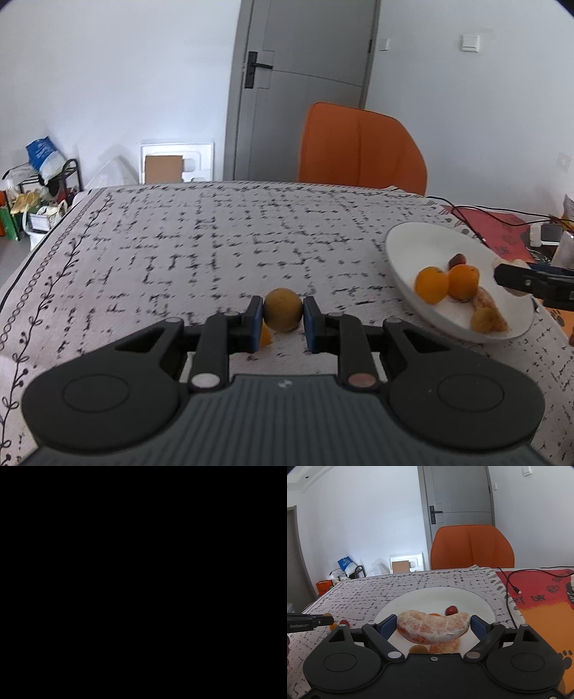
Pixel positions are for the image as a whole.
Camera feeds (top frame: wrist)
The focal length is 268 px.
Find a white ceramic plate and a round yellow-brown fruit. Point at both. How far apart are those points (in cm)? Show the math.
White ceramic plate: pixel (406, 244), depth: about 29.4 cm
Round yellow-brown fruit: pixel (283, 314), depth: about 13.3 cm
Gap across the image: about 14.8 cm
Depth gap = 29.4 - 13.3 = 16.1 cm
Total distance = sqrt(gap across the image^2 + depth gap^2) = sqrt(14.8^2 + 16.1^2) = 21.9 cm
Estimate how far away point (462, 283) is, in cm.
23.4
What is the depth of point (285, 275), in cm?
25.2
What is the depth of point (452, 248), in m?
0.311
